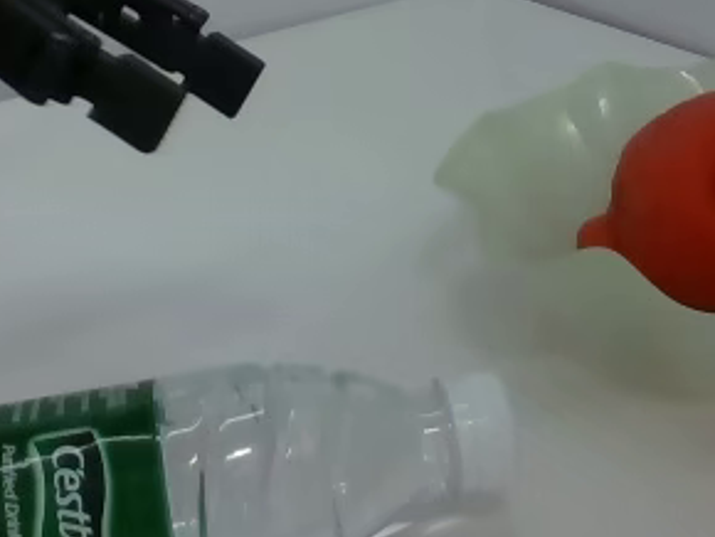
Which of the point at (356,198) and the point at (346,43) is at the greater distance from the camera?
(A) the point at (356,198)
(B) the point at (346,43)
(B)
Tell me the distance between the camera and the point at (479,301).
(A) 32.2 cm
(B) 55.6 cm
(B)
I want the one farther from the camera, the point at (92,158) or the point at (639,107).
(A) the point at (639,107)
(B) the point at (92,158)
(B)
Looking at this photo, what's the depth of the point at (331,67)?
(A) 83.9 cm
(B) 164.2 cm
(A)
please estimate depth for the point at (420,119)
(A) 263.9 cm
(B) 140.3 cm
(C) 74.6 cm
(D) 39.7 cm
(C)
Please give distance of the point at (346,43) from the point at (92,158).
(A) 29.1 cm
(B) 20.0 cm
(B)
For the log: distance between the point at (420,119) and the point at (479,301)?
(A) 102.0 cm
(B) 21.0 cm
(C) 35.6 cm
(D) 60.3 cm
(B)
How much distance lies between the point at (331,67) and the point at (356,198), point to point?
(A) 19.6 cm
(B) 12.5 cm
(A)
